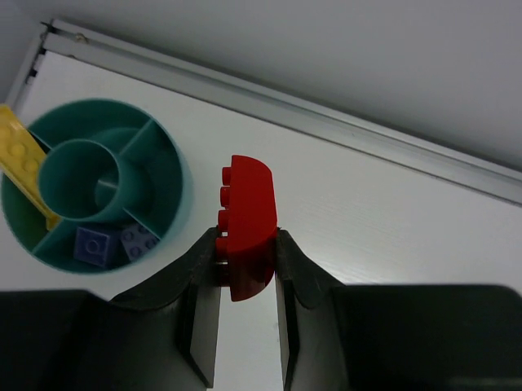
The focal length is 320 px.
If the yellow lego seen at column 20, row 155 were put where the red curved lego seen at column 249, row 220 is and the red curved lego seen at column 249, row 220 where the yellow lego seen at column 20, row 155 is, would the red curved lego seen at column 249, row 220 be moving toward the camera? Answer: no
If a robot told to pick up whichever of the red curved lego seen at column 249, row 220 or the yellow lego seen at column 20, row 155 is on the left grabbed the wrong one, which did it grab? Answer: the red curved lego
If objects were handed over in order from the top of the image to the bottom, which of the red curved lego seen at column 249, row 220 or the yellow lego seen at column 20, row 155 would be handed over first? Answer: the yellow lego
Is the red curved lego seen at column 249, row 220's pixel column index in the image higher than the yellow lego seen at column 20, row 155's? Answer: yes
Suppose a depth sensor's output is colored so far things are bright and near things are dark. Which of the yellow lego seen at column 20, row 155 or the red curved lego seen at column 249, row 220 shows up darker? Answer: the red curved lego
